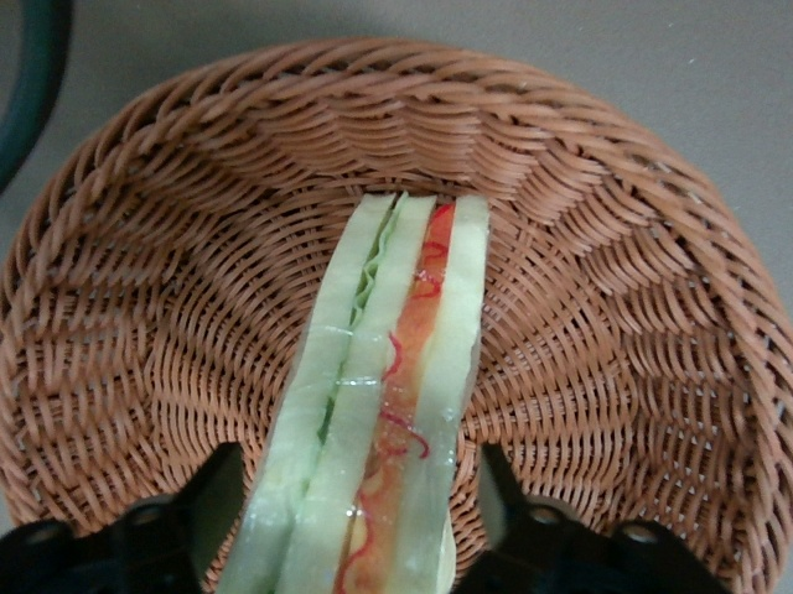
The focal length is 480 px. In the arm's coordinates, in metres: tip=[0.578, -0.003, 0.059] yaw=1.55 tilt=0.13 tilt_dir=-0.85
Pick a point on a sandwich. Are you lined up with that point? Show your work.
Sandwich: pixel (384, 397)
Where the gripper would land: (381, 399)
Error right in the image ≈ 0.010 m
Error up in the image ≈ 0.035 m
Image right, in the arm's axes = (cos(yaw), sin(yaw)) = (cos(1.55), sin(1.55)) = (0.021, 1.000)
Image up, in the arm's axes = (-sin(yaw), cos(yaw)) = (-1.000, 0.021)
Move = error right * image right + error up * image up = 0.010 * (0.021, 1.000) + 0.035 * (-1.000, 0.021) = (-0.035, 0.011) m
Target = tip + move = (0.578, -0.003) + (-0.035, 0.011) = (0.543, 0.008) m
Distance to move = sqrt((-0.035)^2 + 0.011^2) = 0.037 m
Lined up (within 0.02 m)? 0.037 >= 0.02, so no
